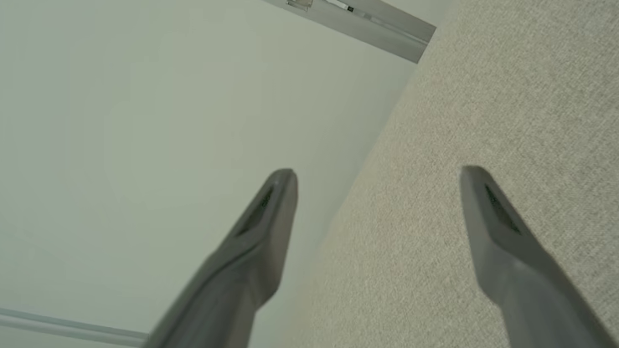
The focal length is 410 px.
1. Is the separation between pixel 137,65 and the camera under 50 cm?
no
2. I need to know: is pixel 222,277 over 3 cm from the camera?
yes
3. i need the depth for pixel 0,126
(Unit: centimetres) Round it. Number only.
82
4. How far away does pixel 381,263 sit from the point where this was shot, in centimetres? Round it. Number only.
34
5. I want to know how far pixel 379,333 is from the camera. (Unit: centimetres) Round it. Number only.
32
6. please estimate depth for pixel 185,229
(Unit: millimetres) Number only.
971
